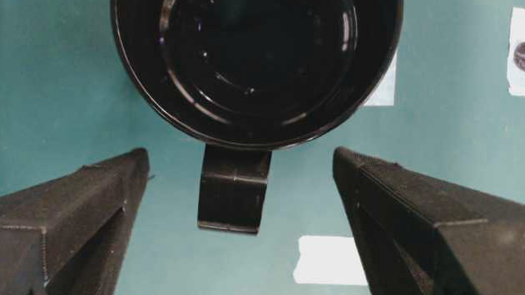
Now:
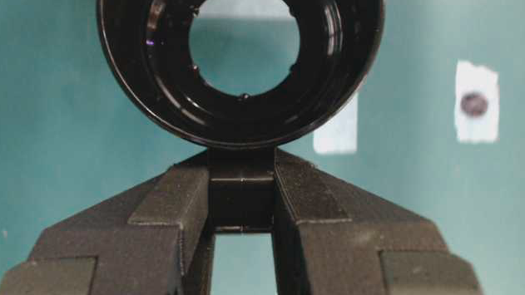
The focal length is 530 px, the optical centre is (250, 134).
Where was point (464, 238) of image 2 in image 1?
hidden
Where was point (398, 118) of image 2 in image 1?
[443, 70]
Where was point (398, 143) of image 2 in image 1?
[443, 98]
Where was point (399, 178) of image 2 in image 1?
[443, 138]
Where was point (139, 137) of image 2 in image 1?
hidden
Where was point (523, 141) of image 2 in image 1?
out of view
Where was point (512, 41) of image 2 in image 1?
out of view
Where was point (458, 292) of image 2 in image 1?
out of view
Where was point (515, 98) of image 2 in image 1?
out of view
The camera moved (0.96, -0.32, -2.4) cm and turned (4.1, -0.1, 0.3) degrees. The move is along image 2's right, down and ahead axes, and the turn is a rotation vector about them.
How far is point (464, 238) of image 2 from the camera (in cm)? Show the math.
In image 1: hidden, so can't triangulate
Depth ~ 21.4 cm
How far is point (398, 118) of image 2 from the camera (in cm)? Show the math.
In image 1: (443, 70)
Lens distortion: small
With the camera's turn undone = (443, 70) rotated by (-4.1, 0.1, -0.3) degrees = (443, 107)
Shift in x = 443 - 398 = 45 px
Pixels from centre = 443 - 250 = 193 px
Depth = (focal length * move right - pixels from centre * move ahead) / shift = (530 * 0.96 - 193 * (-2.4)) / 45 = (508.8 - (-463.2)) / 45 = 972 / 45 = 21.6 cm
